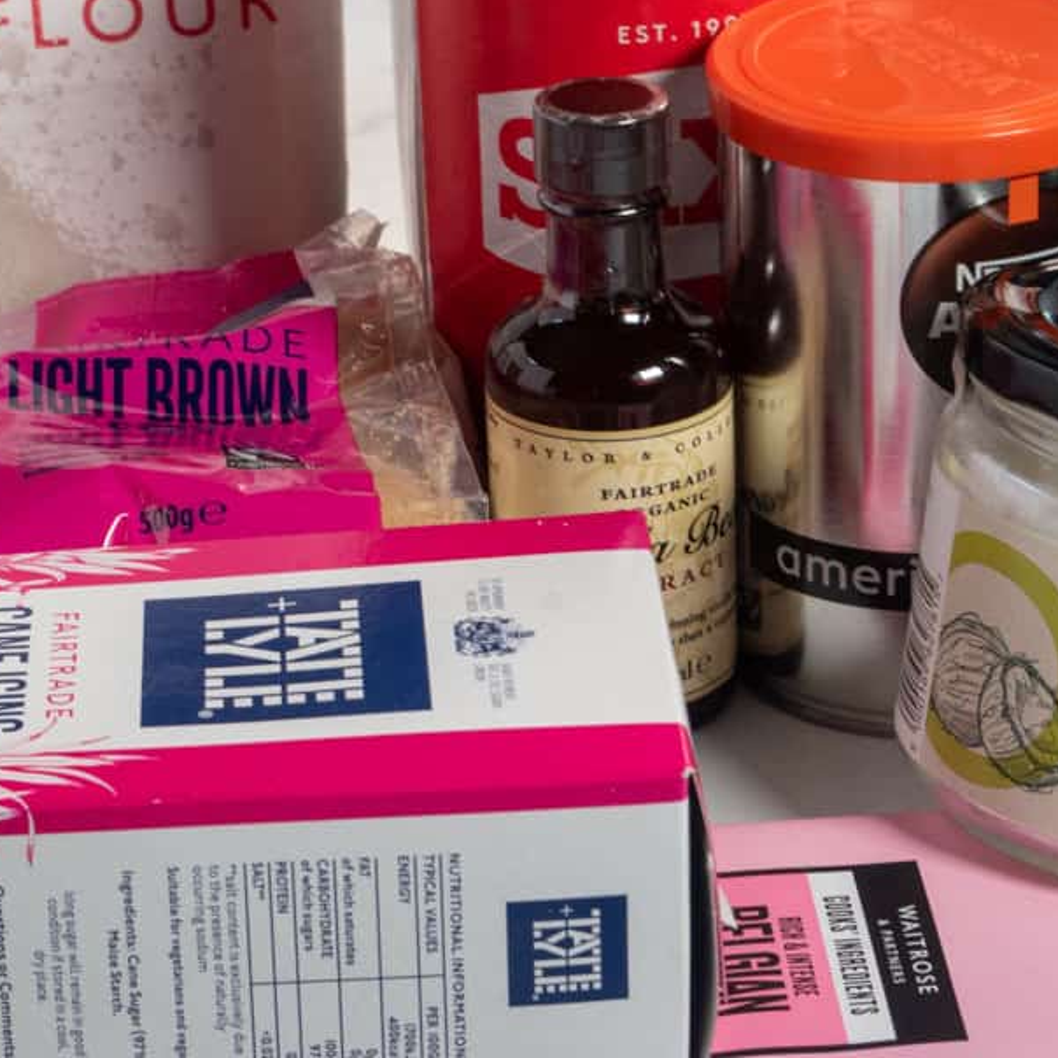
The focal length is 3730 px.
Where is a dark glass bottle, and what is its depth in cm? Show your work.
Location: (619, 370)
Opposite edges: (568, 86), (694, 722)
Apparent size = sqrt((694 - 568)**2 + (722 - 86)**2) = 648 px
Actual size ~ 11.2 cm
Distance from the camera = focal length * actual size / apparent size = 3730 * 11.2 / 648 = 64.5 cm
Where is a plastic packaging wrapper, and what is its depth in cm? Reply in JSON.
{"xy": [162, 416], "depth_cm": 67.9}
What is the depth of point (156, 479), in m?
0.657
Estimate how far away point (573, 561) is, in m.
0.600
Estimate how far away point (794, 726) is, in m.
0.674
